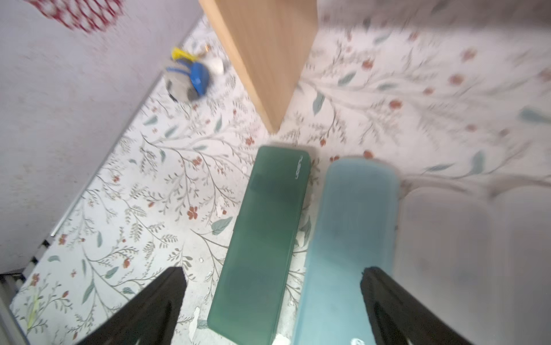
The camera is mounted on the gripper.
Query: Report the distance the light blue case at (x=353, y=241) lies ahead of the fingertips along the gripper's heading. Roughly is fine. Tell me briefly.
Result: 9 centimeters from the fingertips.
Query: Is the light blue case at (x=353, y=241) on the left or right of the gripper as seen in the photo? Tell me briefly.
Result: For the light blue case at (x=353, y=241), it's right.
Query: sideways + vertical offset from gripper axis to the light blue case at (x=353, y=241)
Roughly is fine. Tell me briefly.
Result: Move the gripper 9 centimeters right and 7 centimeters down.
